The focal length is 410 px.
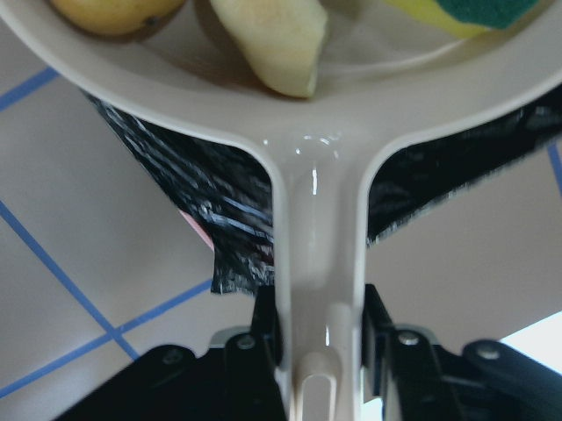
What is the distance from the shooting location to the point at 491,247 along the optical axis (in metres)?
0.426

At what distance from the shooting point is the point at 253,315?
133mm

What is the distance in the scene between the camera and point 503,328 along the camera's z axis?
18.25 inches

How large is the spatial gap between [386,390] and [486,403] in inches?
0.94

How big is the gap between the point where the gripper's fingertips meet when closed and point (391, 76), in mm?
109

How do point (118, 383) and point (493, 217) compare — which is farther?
point (493, 217)

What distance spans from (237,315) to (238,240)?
18.0 centimetres

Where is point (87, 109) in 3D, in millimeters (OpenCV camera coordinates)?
(-171, -85, 348)

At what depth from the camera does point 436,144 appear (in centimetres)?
26.7

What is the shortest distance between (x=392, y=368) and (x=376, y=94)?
4.64 inches

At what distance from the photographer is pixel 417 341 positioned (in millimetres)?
110

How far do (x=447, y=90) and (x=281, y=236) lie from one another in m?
0.090

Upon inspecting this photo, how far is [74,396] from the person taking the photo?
0.451 meters

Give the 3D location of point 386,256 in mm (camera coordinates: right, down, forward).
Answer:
(101, 48, 420)

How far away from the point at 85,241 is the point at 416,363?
1.201ft

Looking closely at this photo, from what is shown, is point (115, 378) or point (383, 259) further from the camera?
point (383, 259)

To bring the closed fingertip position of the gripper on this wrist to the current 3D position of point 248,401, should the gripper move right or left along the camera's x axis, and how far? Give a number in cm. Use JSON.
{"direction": "left", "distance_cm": 1.9}

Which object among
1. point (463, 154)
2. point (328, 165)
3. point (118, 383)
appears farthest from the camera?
point (463, 154)

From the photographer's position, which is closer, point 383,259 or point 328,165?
point 328,165

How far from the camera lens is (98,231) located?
387 mm

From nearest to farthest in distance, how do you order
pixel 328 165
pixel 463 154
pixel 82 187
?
1. pixel 328 165
2. pixel 463 154
3. pixel 82 187

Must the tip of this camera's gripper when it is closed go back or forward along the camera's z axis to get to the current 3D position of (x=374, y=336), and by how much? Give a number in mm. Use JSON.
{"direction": "back", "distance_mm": 31}

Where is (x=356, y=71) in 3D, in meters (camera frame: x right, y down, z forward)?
(0.031, -0.064, 0.189)

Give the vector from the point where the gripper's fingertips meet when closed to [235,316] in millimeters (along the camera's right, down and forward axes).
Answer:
(-66, 73, 271)

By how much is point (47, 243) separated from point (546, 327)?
1.770 feet

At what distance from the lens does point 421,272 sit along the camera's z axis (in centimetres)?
43.0

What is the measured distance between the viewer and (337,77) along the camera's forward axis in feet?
0.618
